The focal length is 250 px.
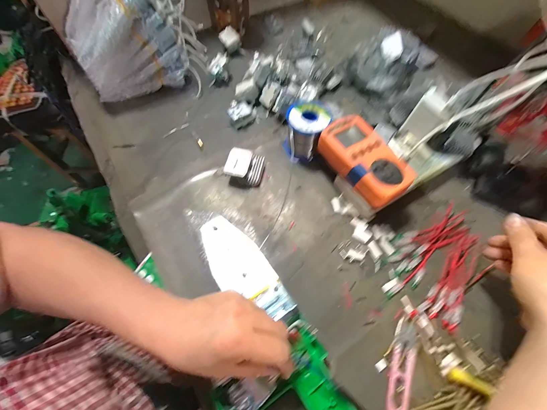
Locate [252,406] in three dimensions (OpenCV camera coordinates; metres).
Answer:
(-0.020, 0.188, 0.233)

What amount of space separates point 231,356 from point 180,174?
27.2 centimetres

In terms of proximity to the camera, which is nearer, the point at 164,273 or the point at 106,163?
the point at 164,273

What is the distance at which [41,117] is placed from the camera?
0.842m

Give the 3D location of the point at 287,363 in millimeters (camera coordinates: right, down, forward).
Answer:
(11, 130, 205)

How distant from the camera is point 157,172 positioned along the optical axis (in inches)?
15.19

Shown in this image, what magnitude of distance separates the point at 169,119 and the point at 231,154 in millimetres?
147

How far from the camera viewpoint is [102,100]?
1.424ft

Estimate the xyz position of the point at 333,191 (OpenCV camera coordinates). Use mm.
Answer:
(90, -20, 375)

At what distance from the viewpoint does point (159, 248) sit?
34.0 centimetres

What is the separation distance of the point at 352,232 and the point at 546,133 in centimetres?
34.1

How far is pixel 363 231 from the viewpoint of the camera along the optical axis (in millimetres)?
348

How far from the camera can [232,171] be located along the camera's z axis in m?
0.359

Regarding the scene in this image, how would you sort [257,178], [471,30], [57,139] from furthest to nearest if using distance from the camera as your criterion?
[57,139] > [471,30] > [257,178]

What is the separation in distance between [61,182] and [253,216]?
1.292 meters

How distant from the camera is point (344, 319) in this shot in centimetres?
29.8

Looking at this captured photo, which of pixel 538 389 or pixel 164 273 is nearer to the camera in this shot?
pixel 538 389

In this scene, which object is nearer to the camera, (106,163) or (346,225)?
(346,225)

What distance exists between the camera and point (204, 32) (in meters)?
0.551

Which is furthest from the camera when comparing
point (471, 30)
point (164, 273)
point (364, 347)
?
point (471, 30)

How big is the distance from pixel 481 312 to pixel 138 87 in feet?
2.014

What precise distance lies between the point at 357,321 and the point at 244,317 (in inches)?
6.23

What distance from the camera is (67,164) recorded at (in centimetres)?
109.9
